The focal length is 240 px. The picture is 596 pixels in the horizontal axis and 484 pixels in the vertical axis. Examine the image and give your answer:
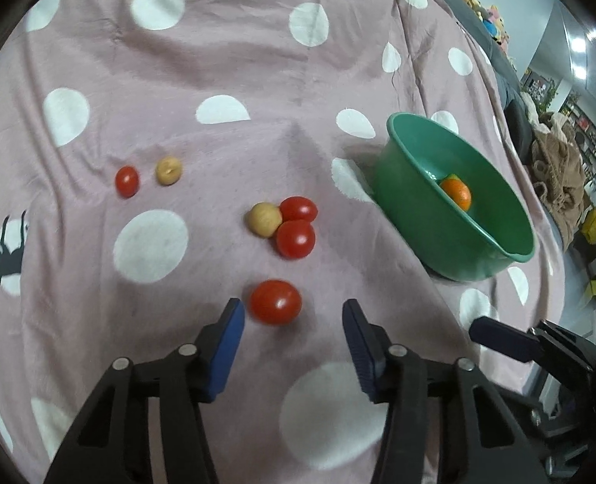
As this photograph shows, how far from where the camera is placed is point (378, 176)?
0.212 meters

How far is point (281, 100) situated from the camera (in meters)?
0.287

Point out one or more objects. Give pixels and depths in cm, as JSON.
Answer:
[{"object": "cloth", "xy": [219, 69], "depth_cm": 22.0}, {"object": "big red tomato", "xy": [275, 301], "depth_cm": 13.3}, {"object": "tan fruit", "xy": [263, 218], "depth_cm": 17.3}, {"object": "small red tomato", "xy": [126, 180], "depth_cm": 17.2}]

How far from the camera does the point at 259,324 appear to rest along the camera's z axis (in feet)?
0.479

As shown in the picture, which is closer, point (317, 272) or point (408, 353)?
point (408, 353)

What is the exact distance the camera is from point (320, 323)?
0.152m

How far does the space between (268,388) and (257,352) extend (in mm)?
24

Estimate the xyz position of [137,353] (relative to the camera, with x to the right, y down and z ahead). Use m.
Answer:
(-0.103, 0.071, 0.115)

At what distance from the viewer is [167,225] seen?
0.580 feet

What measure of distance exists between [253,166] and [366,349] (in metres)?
0.197

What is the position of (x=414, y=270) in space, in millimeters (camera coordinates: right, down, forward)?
(83, 20, 154)

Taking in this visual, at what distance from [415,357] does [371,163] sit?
24.2 cm

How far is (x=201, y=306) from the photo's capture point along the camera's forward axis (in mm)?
146

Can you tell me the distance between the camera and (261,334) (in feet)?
0.467

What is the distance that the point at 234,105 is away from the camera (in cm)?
25.7

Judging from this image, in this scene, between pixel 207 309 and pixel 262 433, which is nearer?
pixel 262 433

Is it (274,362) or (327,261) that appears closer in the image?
(274,362)

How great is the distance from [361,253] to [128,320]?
0.581 ft
